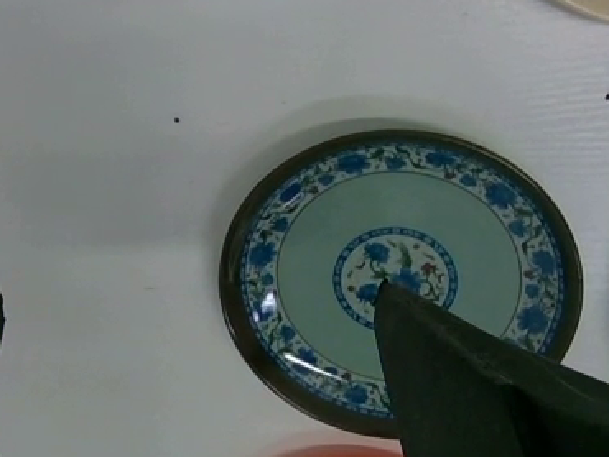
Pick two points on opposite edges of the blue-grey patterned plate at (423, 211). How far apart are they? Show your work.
True span ~ 15.0 cm
Edges: (237, 345), (550, 200)
Span in pixels = sqrt((550 - 237)**2 + (345 - 200)**2) = 345 px
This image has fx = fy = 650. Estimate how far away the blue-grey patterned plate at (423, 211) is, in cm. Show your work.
Depth = focal length * true span / span in pixels = 650 * 15.0 / 345 = 28.3 cm
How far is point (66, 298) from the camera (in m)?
0.341
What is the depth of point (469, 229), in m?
0.270
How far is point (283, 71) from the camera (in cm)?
26.8
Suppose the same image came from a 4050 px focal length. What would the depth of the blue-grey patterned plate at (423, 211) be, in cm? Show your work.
Depth = focal length * true span / span in pixels = 4050 * 15.0 / 345 = 176.1 cm
